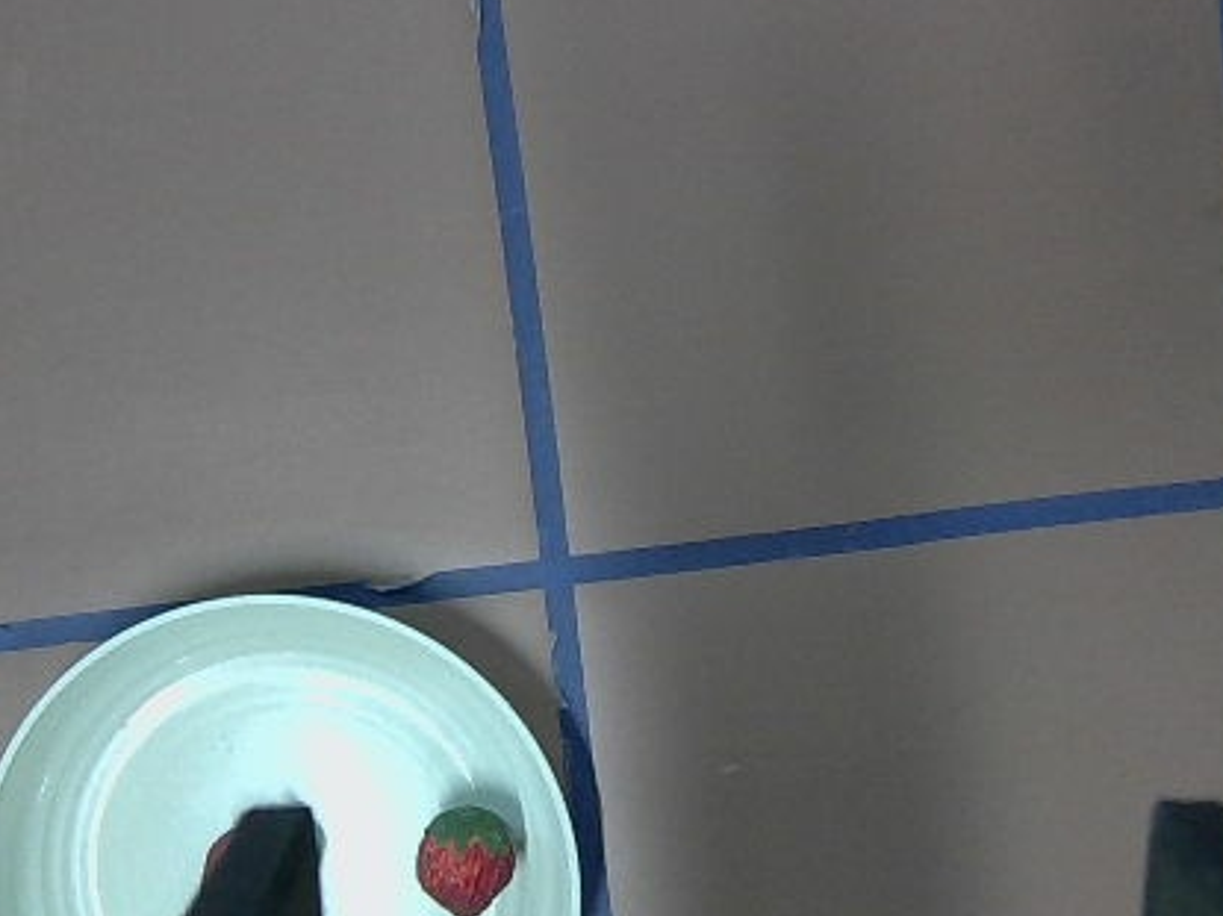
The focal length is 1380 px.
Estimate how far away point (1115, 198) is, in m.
0.449
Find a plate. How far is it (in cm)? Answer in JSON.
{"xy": [225, 708], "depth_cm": 45.8}
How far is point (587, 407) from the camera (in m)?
0.457
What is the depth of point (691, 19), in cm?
44.8
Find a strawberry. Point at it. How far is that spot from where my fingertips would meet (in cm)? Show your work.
Where the fingertips would meet: pixel (729, 848), depth ~ 15.9 cm
Strawberry: pixel (467, 855), depth ~ 43.7 cm
Ahead = object depth - fingertip depth = 43.7 - 15.9 = 27.8 cm
Right of the fingertips ~ -6.3 cm
Down from the fingertips ~ 7.0 cm
Total distance = sqrt(ahead**2 + right**2 + down**2) = sqrt(27.8**2 + (-6.3)**2 + 7.0**2) = 29.4 cm
